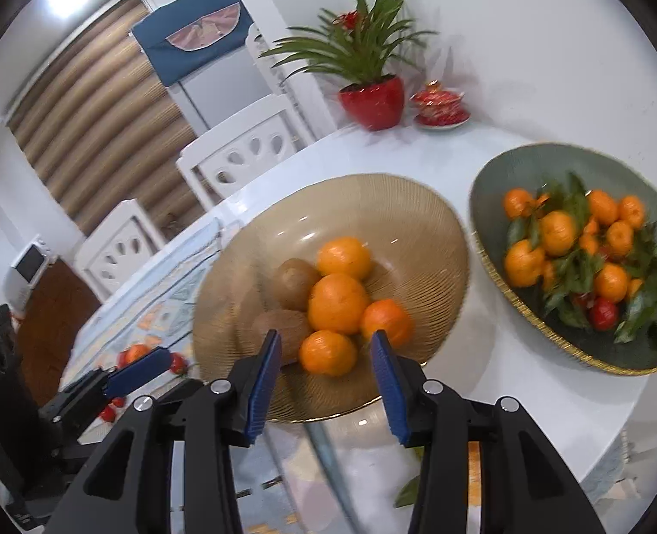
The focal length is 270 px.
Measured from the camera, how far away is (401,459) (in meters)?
0.16

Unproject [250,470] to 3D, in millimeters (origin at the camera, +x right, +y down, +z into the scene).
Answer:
(-67, 176, 173)

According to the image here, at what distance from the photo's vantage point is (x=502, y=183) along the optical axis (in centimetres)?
22.4

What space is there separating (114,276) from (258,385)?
37.18 inches

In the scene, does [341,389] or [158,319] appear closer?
[341,389]

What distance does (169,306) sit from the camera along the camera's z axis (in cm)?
38.2

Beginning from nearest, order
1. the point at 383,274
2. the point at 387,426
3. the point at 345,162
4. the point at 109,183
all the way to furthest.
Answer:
the point at 387,426 → the point at 383,274 → the point at 345,162 → the point at 109,183

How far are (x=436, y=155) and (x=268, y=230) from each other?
30.8cm

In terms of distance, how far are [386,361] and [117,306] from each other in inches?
27.64

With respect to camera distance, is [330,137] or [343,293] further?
[330,137]

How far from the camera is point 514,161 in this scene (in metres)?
0.22

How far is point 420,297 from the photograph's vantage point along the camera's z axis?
0.752 feet

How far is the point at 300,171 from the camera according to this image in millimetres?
551

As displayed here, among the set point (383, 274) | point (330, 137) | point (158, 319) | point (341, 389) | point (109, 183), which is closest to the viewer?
point (341, 389)

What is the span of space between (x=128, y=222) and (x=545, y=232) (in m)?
0.96

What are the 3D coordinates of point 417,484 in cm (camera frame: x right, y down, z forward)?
(6.5, 15.6, 13.6)

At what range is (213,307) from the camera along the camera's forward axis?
0.898ft

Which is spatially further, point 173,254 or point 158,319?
point 173,254

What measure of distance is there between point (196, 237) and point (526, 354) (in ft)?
2.00

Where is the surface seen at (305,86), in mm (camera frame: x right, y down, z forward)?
(-63, -510, 624)

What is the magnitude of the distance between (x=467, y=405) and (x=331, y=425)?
0.16m

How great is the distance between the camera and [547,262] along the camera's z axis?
166 mm

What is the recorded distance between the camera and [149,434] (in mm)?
49
